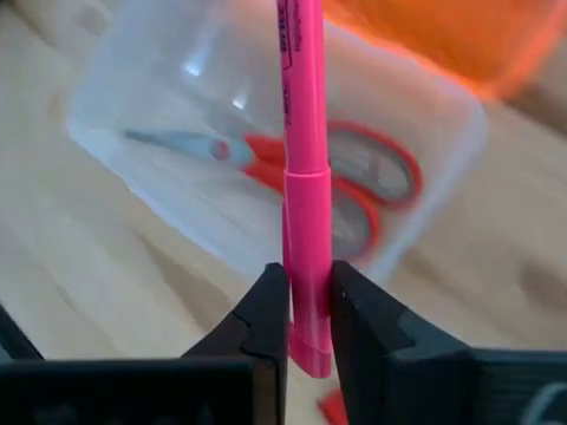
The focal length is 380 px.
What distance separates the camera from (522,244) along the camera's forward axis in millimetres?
194

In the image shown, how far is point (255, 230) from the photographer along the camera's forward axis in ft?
0.766

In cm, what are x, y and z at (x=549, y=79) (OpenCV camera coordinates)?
(13.4, -6.7, 19.6)

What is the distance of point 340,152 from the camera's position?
0.729ft

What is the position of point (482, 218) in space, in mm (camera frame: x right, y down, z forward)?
(102, 3, 200)

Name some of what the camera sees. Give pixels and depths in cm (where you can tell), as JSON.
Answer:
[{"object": "clear open box", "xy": [206, 195]}, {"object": "pink pen", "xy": [302, 106], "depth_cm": 8.8}]

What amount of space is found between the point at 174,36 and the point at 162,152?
0.081 m

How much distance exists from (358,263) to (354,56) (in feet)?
0.392

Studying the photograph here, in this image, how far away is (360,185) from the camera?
217 millimetres

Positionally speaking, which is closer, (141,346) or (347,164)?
(347,164)

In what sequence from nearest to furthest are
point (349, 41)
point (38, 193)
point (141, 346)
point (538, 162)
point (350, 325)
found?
point (350, 325) → point (538, 162) → point (349, 41) → point (141, 346) → point (38, 193)

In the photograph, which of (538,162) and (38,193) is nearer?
(538,162)

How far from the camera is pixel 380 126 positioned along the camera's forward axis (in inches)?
8.55

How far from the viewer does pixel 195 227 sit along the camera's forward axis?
24.6cm

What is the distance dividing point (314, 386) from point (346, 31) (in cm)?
20.6

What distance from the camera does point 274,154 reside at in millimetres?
227

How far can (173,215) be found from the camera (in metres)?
0.251

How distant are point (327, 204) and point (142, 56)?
228 millimetres
